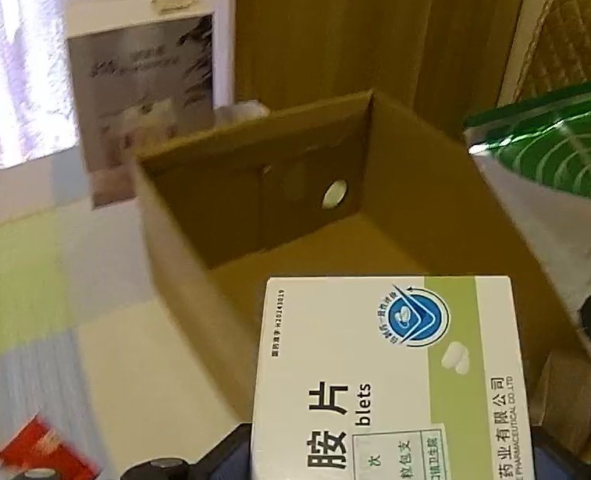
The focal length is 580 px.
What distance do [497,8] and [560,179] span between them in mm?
776

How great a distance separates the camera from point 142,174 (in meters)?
0.375

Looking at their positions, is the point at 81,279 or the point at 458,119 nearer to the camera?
the point at 81,279

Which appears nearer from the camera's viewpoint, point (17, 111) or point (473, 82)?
point (473, 82)

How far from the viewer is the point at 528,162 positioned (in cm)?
20.7

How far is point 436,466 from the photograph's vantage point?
125 mm

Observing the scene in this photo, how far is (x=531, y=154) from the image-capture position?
0.207 m

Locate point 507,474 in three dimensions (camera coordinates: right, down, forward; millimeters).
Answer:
(48, 54, 121)

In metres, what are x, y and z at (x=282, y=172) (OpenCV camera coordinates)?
(-0.011, -0.055, 0.474)

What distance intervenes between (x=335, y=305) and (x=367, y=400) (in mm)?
29

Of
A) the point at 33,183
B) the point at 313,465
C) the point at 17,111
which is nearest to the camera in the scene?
the point at 313,465

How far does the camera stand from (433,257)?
475 millimetres

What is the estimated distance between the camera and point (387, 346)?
0.146 meters

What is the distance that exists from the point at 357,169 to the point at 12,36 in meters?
1.139

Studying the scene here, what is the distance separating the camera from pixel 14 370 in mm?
405

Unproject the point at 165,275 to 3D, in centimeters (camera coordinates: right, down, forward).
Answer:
(-9.2, 2.4, 40.4)

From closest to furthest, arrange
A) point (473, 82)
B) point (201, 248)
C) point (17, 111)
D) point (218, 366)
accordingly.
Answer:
point (218, 366) < point (201, 248) < point (473, 82) < point (17, 111)

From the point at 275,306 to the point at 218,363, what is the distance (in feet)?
0.676

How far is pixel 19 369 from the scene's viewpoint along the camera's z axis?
407 mm

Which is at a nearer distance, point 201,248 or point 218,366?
point 218,366

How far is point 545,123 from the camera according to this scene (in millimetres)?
207

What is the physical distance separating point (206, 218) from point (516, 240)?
0.775 feet

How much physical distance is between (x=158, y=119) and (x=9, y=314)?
8.68 inches
